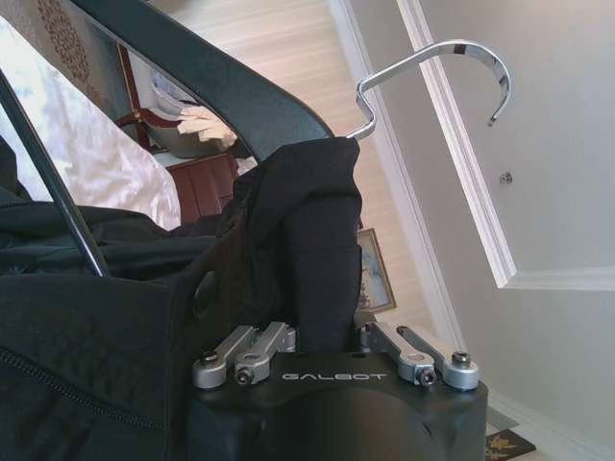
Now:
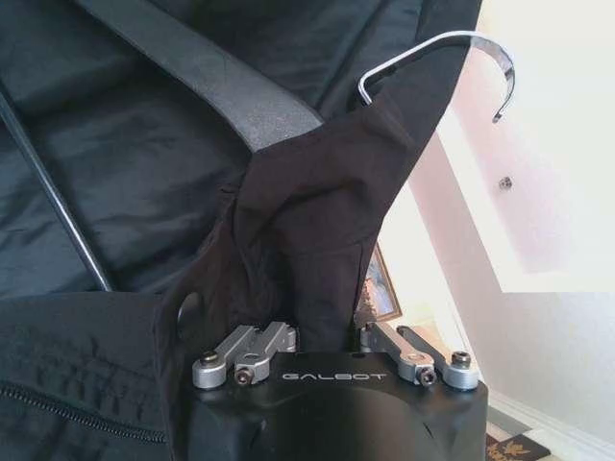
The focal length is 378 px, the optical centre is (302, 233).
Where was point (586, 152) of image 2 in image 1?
[589, 149]
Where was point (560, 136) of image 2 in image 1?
[564, 132]
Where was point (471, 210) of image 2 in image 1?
[470, 204]
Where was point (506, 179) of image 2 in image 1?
[507, 174]
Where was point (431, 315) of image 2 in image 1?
[425, 307]
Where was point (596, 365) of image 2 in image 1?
[585, 363]
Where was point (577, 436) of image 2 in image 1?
[562, 432]
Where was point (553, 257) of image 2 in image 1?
[549, 255]
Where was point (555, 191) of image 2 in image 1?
[555, 188]
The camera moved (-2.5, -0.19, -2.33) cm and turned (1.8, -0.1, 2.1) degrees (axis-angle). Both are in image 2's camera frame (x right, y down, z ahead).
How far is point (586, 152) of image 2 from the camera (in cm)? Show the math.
In image 1: (589, 149)
Lens distortion: small
Without the rotation = (589, 149) rotated by (-1.8, 0.1, -2.1) degrees = (585, 151)
Parallax in x = 585 - 586 = -1 px, too small to triangulate
Estimated depth ≈ 187.8 cm
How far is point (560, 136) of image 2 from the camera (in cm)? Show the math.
In image 1: (564, 132)
Lens distortion: small
Without the rotation = (564, 132) rotated by (-1.8, 0.1, -2.1) degrees = (559, 135)
Parallax in x = 559 - 560 = -1 px, too small to triangulate
Estimated depth ≈ 199.7 cm
